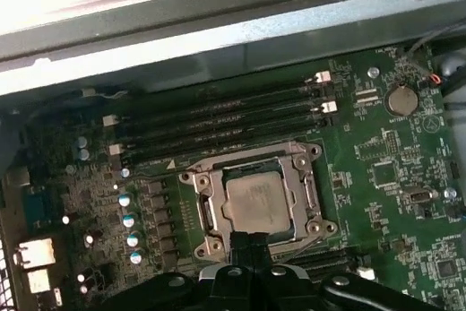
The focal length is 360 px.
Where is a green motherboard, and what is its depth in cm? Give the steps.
Position in the image: (149, 178)
Edge pixels: (66, 243), (458, 177)
Span in pixels = √((458 - 66)² + (243 - 177)²) = 398 px
Real span ≈ 27.9 cm
Depth = focal length × real span / span in pixels = 360 × 27.9 / 398 = 25.2 cm
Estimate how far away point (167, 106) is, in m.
0.26
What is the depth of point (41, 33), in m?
0.11
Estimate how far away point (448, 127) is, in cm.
25.0
